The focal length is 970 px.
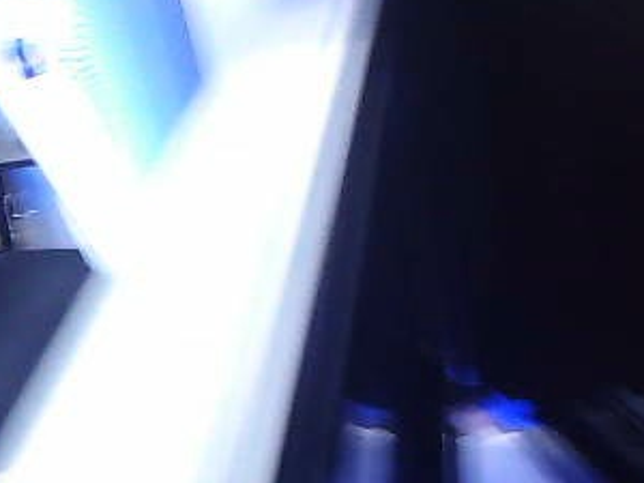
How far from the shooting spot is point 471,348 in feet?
1.51

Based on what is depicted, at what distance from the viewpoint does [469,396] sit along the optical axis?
0.47m

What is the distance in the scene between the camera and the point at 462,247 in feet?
1.42

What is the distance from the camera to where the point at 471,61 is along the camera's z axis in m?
0.38

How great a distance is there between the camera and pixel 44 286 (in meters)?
1.36

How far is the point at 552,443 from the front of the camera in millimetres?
458

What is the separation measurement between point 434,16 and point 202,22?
20.2cm

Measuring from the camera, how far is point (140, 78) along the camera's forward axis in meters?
0.51

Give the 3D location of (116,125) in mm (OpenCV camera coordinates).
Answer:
(-109, -62, 512)

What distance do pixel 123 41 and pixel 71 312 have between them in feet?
2.80

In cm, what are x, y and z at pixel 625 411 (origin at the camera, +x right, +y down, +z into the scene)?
(12.9, 7.2, 44.5)

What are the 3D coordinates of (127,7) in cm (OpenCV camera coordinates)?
(-9.9, -12.0, 49.0)

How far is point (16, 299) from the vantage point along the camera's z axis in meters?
1.35

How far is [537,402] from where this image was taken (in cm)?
46.7
